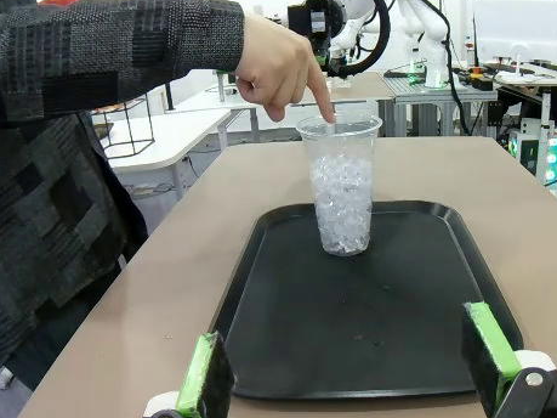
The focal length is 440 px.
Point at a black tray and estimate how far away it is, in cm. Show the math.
Pixel: (316, 325)
Endpoints: (223, 304), (502, 296)
Span in the image = √((502 − 223)² + (304 − 296)²) = 279 px
Real span ≈ 26.5 cm
Distance = focal length × real span ÷ span in the image = 440 × 26.5 ÷ 279 = 41.8 cm
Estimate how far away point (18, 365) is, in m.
0.424
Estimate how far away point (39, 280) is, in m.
0.426
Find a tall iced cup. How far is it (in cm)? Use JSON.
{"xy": [340, 148], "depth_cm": 42.9}
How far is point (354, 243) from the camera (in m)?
0.487
